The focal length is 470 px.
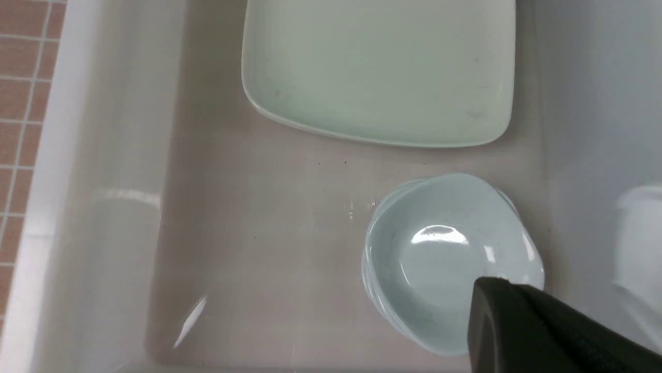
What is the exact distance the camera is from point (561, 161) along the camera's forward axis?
414 mm

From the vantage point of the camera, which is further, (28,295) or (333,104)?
(333,104)

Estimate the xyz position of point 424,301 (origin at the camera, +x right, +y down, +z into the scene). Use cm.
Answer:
(7.0, 8.3, 35.6)

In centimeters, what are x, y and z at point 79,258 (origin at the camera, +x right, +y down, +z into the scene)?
(-14.7, 3.8, 27.2)

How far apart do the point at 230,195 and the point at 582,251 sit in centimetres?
29.2

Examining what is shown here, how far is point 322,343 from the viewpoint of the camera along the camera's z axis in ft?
1.230

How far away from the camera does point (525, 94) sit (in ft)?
1.461

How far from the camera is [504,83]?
1.344 feet

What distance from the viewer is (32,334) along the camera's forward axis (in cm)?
25.2

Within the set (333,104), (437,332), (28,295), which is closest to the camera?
(28,295)

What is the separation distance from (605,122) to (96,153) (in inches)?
14.32

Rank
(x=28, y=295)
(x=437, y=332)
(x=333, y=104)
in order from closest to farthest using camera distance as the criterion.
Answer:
(x=28, y=295) < (x=437, y=332) < (x=333, y=104)

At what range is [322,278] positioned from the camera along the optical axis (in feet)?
1.266

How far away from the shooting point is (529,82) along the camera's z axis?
0.449 metres

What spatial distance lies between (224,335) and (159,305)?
0.056 metres

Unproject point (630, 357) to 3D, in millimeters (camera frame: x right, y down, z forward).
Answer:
(53, 29, 83)

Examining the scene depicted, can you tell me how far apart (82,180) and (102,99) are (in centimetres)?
5.0

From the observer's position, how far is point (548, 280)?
40.9 centimetres

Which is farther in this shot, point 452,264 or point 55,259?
point 452,264

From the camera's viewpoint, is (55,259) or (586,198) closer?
(55,259)

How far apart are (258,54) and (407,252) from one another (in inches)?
8.05

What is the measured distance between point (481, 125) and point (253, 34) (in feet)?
0.681

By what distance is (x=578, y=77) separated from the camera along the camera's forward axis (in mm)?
397
